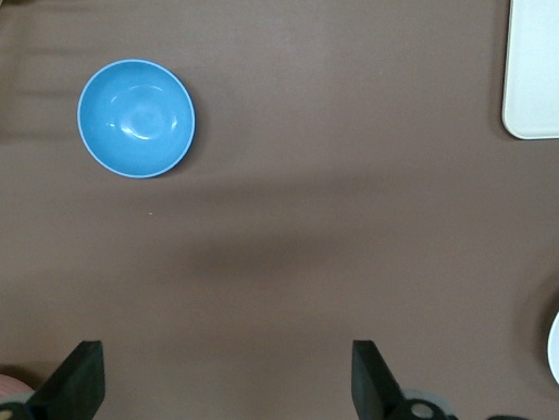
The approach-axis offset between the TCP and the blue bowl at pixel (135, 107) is 14.3 inches.
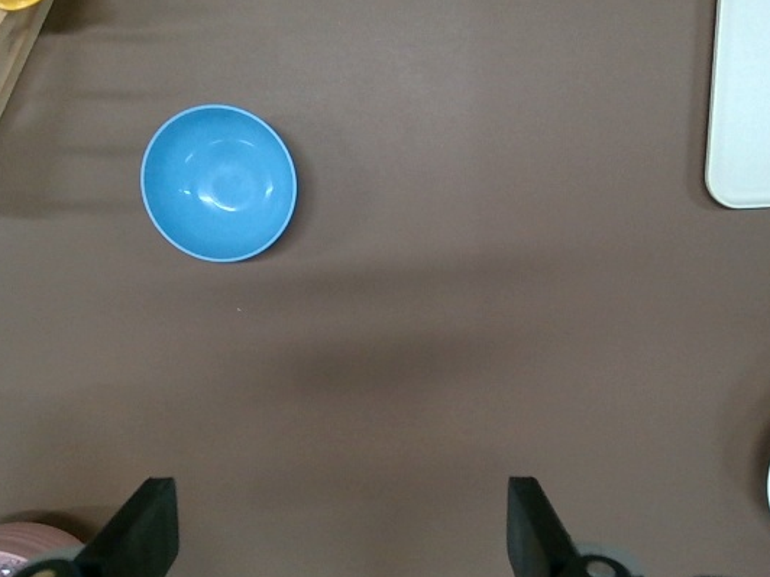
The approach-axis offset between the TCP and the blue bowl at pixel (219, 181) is 14.4 inches.
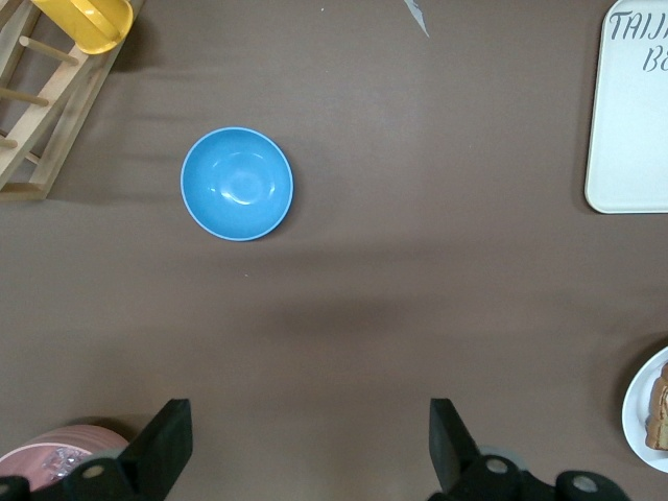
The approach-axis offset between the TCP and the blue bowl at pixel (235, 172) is 14.3 inches.
